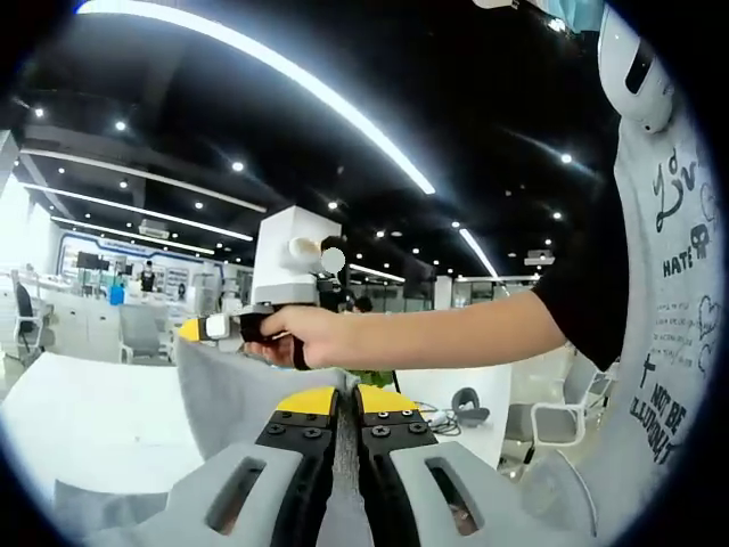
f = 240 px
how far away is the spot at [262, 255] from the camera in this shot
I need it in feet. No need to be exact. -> 13 feet or so.
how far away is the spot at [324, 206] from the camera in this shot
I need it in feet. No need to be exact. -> 13 feet, roughly.
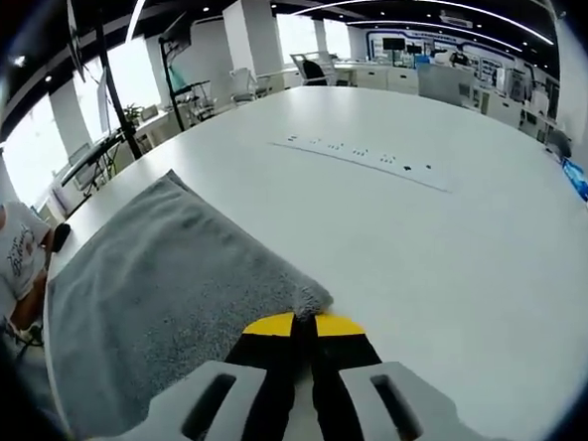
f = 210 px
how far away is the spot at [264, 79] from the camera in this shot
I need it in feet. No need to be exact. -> 10 feet or so.
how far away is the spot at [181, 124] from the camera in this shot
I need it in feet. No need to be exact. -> 5 feet, roughly.
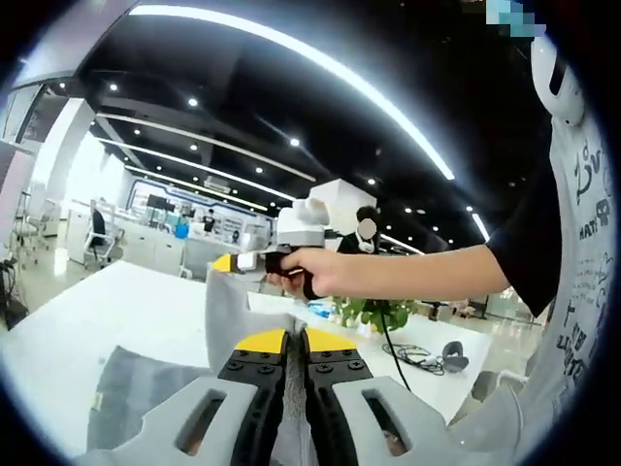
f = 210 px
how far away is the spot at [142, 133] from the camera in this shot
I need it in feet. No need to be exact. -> 11 feet or so.
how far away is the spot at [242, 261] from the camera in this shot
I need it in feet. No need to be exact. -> 1 foot, roughly.
